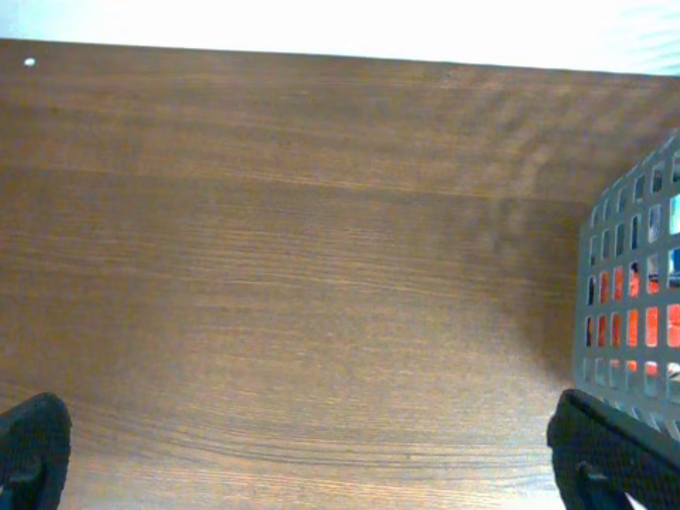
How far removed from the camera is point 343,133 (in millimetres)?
482

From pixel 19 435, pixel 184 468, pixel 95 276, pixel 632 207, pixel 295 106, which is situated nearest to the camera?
pixel 19 435

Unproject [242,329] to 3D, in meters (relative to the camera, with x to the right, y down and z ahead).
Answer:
(-0.094, 0.072, 0.442)

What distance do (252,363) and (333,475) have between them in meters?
0.13

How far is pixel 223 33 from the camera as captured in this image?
473mm

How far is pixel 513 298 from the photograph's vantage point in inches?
17.75

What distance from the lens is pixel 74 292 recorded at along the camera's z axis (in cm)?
44.7

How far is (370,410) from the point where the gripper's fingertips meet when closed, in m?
0.35

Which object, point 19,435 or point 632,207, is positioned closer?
point 19,435

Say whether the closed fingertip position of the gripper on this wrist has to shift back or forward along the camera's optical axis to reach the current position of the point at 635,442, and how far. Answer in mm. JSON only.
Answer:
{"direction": "back", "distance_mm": 22}

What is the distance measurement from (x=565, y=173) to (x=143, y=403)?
1.559 ft

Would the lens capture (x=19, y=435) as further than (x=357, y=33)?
No

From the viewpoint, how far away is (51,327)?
43.9 cm

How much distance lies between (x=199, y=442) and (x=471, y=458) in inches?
9.87

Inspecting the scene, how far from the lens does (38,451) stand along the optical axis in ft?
0.25

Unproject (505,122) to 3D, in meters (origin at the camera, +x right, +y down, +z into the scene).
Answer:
(0.173, -0.139, 0.486)

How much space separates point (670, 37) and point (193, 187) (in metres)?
0.49

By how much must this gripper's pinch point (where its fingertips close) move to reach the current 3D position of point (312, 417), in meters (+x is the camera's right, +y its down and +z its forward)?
(-0.022, 0.117, 0.332)

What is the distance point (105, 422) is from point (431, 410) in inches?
12.01

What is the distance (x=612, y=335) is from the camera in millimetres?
374

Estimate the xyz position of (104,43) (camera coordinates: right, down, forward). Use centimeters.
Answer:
(-26.1, -23.5, 49.9)

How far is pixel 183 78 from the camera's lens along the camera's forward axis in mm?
492

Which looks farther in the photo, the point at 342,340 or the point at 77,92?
the point at 77,92

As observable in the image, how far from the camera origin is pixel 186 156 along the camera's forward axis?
1.559 feet

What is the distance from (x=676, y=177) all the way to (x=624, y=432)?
33.1 centimetres

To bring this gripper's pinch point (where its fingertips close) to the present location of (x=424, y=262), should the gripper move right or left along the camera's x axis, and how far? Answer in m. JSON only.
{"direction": "right", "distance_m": 0.086}

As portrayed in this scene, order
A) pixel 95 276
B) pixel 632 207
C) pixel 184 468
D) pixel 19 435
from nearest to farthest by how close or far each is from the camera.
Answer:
pixel 19 435 → pixel 632 207 → pixel 184 468 → pixel 95 276
